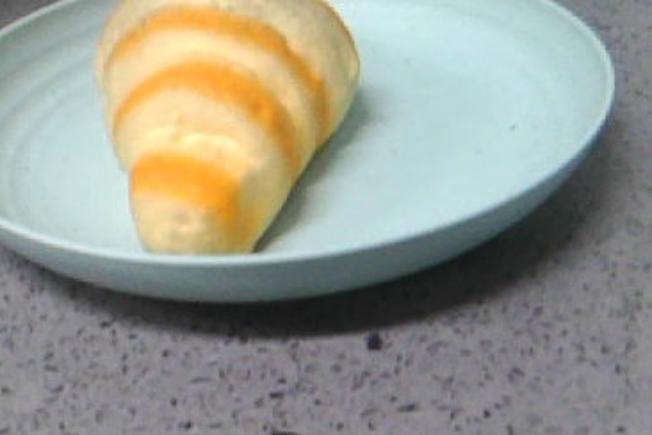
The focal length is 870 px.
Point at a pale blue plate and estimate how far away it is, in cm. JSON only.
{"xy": [485, 93], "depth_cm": 28.9}
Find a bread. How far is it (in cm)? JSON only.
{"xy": [228, 70], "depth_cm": 23.6}
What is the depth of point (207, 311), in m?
0.219
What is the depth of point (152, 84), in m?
0.241
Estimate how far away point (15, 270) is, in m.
0.239
